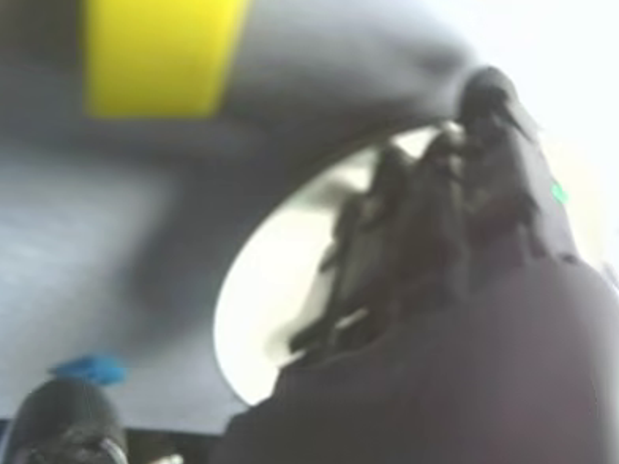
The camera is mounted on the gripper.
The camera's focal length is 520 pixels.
**Judge whether the surface at (502, 40) lies more than 400 mm away from the camera.
(A) No
(B) Yes**
A

**Judge whether the surface at (553, 11) lies more than 300 mm away from the camera.
(A) No
(B) Yes**
A

**Judge whether the surface at (608, 138) lies more than 100 mm away from the camera.
(A) No
(B) Yes**
B

**Judge whether the surface at (548, 11) lies more than 270 mm away from the camera.
(A) Yes
(B) No**
B

**Judge whether the surface at (250, 155) lies more than 80 mm away from the camera.
(A) No
(B) Yes**
B

